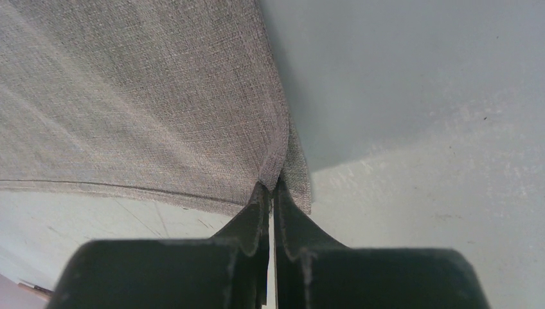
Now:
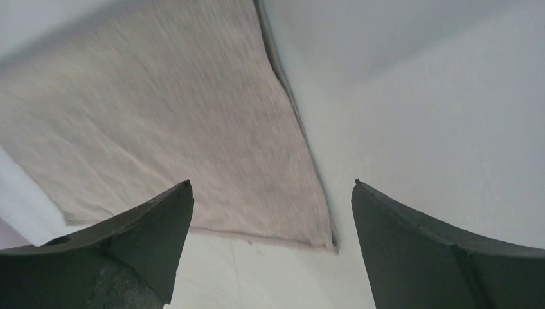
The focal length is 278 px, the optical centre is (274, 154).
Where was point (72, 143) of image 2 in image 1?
out of view
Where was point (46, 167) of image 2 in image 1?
out of view
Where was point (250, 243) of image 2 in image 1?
[186, 209]
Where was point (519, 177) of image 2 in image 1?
out of view
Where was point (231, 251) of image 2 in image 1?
[161, 222]
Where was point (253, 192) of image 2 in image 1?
[174, 110]
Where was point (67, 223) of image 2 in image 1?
out of view
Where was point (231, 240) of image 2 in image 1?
[157, 205]
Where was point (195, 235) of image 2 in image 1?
[107, 201]
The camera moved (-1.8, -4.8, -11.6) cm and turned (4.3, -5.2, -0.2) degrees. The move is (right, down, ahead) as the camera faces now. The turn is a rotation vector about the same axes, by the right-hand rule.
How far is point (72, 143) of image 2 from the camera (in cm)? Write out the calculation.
Match in image 1: out of view, so can't triangulate
Depth by eye: about 34.7 cm
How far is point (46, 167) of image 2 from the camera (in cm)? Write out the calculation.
Match in image 1: out of view, so can't triangulate
Depth by eye: about 41.7 cm
